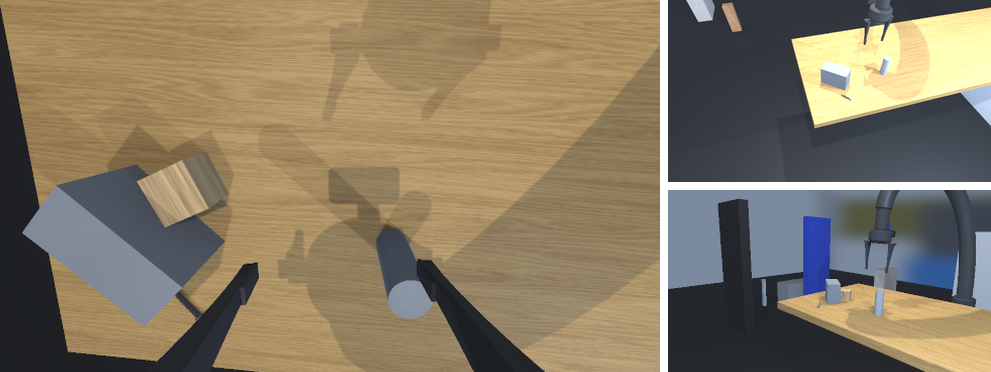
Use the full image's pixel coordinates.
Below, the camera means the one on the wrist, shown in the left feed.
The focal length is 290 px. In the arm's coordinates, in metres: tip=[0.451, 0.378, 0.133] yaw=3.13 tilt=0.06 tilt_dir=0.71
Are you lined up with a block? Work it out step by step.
Block: pixel (184, 188)
Where the gripper would land: (342, 190)
Error right in the picture ≈ -0.128 m
Error up in the picture ≈ 0.015 m
Picture right, in the arm's axes = (cos(yaw), sin(yaw)) = (cos(3.13), sin(3.13)) = (-1.000, 0.012)
Picture up, in the arm's axes = (-sin(yaw), cos(yaw)) = (-0.012, -1.000)
Move = error right × picture right + error up × picture up = -0.128 × (-1.000, 0.012) + 0.015 × (-0.012, -1.000) = (0.128, -0.017) m
New position = tip + move = (0.451, 0.378) + (0.128, -0.017) = (0.579, 0.361) m
Distance to move = √(0.128² + (-0.017)²) = 0.129 m
Lined up (within 0.02 m)? 0.129 ≥ 0.02, so no
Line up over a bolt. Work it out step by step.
Bolt: pixel (188, 306)
Where the gripper would land: (342, 190)
Error right in the picture ≈ -0.168 m
Error up in the picture ≈ -0.126 m
Picture right, in the arm's axes = (cos(yaw), sin(yaw)) = (cos(3.13), sin(3.13)) = (-1.000, 0.012)
Picture up, in the arm's axes = (-sin(yaw), cos(yaw)) = (-0.012, -1.000)
Move = error right × picture right + error up × picture up = -0.168 × (-1.000, 0.012) + (-0.126) × (-0.012, -1.000) = (0.170, 0.124) m
New position = tip + move = (0.451, 0.378) + (0.170, 0.124) = (0.621, 0.502) m
Distance to move = √(0.170² + 0.124²) = 0.210 m
Lined up before moving (within 0.02 m)? 0.210 ≥ 0.02, so no
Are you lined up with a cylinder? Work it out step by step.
Cylinder: pixel (402, 276)
Where the gripper would land: (342, 190)
Error right in the picture ≈ 0.042 m
Error up in the picture ≈ -0.042 m
Picture right, in the arm's axes = (cos(yaw), sin(yaw)) = (cos(3.13), sin(3.13)) = (-1.000, 0.012)
Picture up, in the arm's axes = (-sin(yaw), cos(yaw)) = (-0.012, -1.000)
Move = error right × picture right + error up × picture up = 0.042 × (-1.000, 0.012) + (-0.042) × (-0.012, -1.000) = (-0.041, 0.043) m
New position = tip + move = (0.451, 0.378) + (-0.041, 0.043) = (0.410, 0.421) m
Distance to move = √((-0.041)² + 0.043²) = 0.059 m
Lined up (within 0.02 m)? 0.059 ≥ 0.02, so no
